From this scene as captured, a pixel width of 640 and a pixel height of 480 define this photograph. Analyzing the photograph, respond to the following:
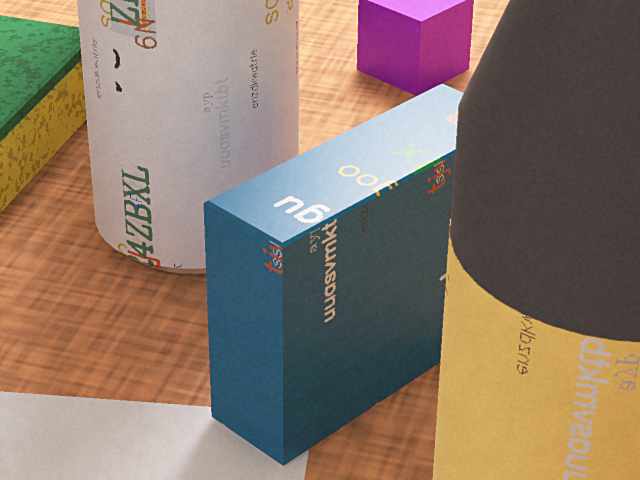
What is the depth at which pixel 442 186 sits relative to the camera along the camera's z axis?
0.39 metres

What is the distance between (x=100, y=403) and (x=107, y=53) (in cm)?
9.5

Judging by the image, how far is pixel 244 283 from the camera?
36.9 centimetres

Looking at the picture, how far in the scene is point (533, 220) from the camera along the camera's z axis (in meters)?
0.24

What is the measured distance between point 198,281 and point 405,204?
0.320 ft

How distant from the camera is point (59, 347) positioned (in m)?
0.43

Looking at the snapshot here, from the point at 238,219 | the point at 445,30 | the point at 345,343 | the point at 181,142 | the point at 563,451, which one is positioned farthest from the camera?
the point at 445,30

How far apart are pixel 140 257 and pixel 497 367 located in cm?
21.2

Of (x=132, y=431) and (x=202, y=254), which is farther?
(x=202, y=254)

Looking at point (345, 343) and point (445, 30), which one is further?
point (445, 30)

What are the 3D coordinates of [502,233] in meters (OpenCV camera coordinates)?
(0.029, -0.001, 0.247)

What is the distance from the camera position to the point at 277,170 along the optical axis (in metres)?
0.38

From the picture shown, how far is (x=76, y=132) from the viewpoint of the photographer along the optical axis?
1.742 feet

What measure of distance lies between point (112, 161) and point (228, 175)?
0.112 feet

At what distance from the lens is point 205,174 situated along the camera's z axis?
0.43 m

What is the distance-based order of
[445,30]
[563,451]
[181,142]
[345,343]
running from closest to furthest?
[563,451] → [345,343] → [181,142] → [445,30]

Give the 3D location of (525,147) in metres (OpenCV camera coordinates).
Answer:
(0.032, -0.014, 0.239)

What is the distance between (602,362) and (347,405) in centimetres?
15.8

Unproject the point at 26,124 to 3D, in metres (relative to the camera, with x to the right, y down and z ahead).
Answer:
(-0.093, -0.037, 0.491)

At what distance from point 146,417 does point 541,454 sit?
0.543 feet

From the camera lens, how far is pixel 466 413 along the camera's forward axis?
273 mm

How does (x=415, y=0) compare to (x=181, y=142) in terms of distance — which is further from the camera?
(x=415, y=0)

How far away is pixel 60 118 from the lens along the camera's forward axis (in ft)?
1.69
